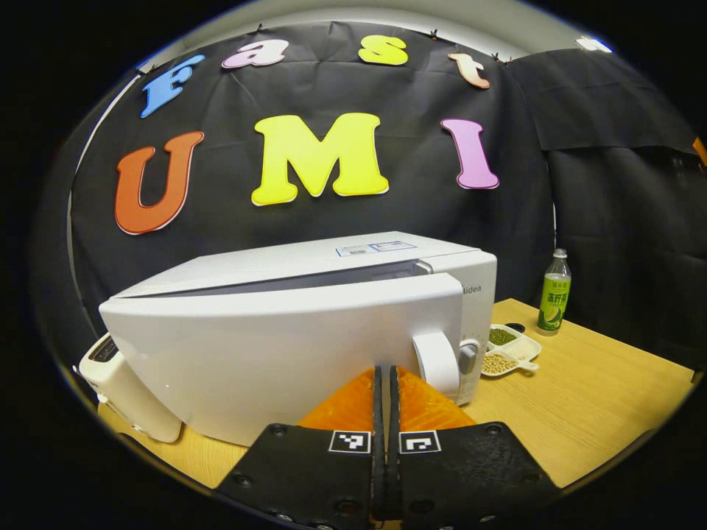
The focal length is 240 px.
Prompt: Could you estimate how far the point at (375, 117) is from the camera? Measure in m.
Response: I'd estimate 0.556 m.

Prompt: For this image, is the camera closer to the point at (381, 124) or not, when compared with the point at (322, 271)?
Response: No

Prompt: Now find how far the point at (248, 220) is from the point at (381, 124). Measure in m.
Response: approx 0.466 m

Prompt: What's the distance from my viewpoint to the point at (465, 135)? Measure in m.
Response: Its depth is about 0.597 m.

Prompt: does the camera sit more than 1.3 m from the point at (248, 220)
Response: No

